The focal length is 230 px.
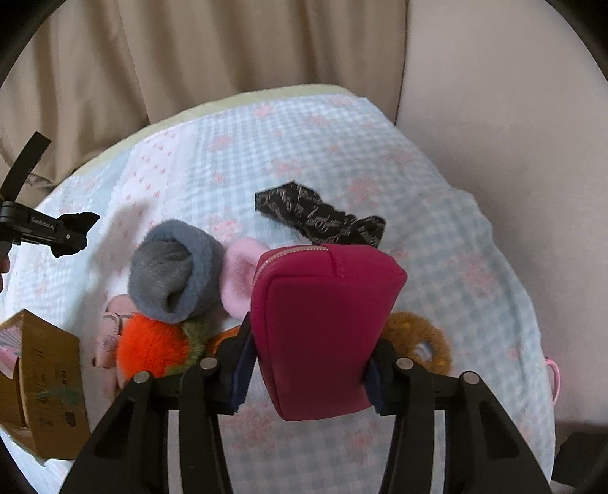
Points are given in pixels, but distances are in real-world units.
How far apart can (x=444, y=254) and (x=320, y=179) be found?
0.569 feet

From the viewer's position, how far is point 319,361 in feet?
0.275

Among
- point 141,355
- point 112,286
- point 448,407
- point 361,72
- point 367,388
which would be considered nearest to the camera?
point 448,407

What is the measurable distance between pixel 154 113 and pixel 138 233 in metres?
0.499

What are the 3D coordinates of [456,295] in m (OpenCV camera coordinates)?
(0.148, 0.037, 0.189)

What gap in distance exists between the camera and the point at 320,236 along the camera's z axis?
0.212 m

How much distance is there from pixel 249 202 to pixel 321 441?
0.259 m

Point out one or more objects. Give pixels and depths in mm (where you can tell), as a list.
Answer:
- grey sock roll [177,276]: 145 mm
- cardboard box [42,383]
- magenta zip pouch [323,323]: 77 mm

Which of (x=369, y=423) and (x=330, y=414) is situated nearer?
(x=330, y=414)

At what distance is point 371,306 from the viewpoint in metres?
0.076

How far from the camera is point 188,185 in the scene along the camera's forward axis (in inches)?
11.69

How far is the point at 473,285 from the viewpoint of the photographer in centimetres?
18.9

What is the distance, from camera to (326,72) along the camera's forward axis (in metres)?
0.529

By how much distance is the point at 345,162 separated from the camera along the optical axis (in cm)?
29.9

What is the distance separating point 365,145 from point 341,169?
76mm

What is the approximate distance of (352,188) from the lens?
0.895 feet

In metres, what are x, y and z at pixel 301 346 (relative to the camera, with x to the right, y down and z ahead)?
(-0.001, 0.033, 0.080)

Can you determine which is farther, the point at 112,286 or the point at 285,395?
the point at 112,286
